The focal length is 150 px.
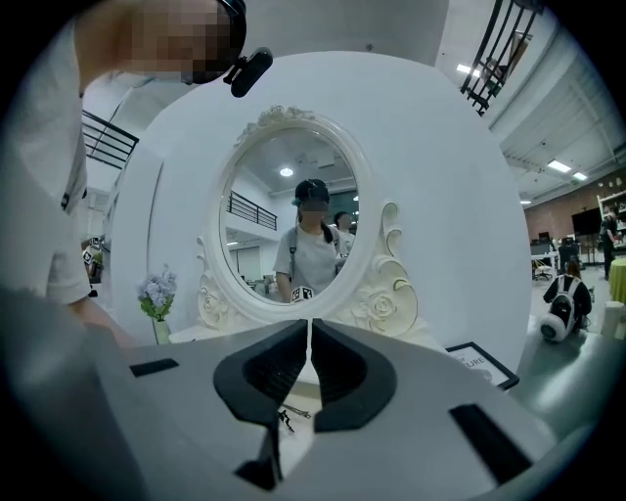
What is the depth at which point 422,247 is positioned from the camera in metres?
0.310

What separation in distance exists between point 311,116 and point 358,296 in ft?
1.752

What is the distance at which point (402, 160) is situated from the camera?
32.6cm

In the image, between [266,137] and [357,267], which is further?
[266,137]

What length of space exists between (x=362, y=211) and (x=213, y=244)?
0.459 m

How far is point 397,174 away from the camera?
0.325 m

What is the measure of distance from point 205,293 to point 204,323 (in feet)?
0.368

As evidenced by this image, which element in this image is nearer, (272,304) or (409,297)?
(409,297)

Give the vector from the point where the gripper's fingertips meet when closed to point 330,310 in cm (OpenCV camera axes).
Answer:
(4.2, 8.9, 21.5)

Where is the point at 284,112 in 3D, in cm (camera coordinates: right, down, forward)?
(-10.3, -45.8, 38.5)

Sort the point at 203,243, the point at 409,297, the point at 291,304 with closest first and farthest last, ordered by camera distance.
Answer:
the point at 409,297 → the point at 291,304 → the point at 203,243

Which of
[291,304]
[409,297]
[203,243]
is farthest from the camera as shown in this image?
[203,243]

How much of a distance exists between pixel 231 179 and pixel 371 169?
47.6 cm

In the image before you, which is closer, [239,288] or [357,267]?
[357,267]

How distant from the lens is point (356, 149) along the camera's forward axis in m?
0.333

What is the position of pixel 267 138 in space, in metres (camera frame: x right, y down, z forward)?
(-0.172, -0.400, 0.449)

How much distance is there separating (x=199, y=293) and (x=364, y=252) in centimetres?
55.0

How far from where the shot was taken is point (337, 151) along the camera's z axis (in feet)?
1.261

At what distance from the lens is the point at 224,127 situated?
0.509m

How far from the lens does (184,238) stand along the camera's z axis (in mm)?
518

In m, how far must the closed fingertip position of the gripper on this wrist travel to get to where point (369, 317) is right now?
0.258

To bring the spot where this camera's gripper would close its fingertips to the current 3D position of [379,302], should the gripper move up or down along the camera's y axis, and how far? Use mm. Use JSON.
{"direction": "down", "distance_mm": 63}

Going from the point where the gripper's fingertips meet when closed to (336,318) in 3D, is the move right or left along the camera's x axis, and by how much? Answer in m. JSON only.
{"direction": "right", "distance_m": 0.059}

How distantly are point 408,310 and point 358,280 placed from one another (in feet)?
0.449

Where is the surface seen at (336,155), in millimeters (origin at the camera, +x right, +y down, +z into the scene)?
(65, -275, 389)

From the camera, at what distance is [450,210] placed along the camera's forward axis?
11.82 inches

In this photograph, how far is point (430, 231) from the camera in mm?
307
